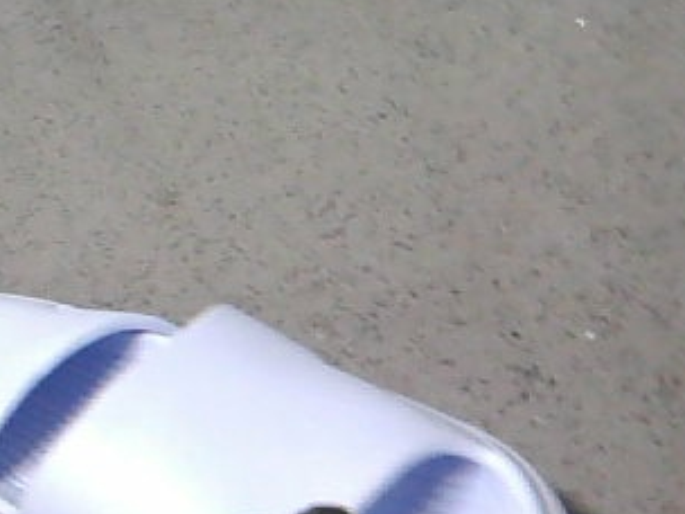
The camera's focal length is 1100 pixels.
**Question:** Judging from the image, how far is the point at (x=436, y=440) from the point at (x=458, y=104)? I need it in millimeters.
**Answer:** Straight line: 239 millimeters.

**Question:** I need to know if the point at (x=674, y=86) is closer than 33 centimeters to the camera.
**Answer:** no

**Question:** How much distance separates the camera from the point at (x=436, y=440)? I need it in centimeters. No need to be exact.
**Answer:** About 26 centimeters from the camera.

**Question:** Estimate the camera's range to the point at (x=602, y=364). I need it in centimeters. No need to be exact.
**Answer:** It's 36 centimeters away.

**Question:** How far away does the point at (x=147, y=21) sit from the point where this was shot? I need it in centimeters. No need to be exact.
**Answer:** Maybe 60 centimeters.

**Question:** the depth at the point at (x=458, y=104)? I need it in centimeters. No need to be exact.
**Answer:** The camera is 47 centimeters from the point at (x=458, y=104).

